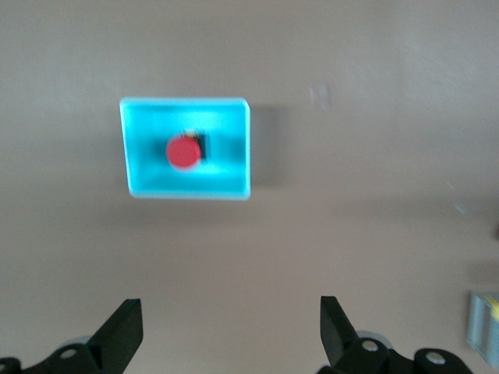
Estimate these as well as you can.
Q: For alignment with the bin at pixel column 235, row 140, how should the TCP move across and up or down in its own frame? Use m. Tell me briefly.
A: The gripper should go 0.013 m left and 0.107 m up.
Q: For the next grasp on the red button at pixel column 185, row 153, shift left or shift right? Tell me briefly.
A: Should be left.
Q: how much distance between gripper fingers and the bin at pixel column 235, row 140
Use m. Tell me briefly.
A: 0.274 m away.
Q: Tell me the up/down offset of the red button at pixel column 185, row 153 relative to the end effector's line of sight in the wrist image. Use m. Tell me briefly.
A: Offset is 0.088 m up.
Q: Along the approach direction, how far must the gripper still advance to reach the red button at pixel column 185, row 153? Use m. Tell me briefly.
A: Close to 0.179 m.
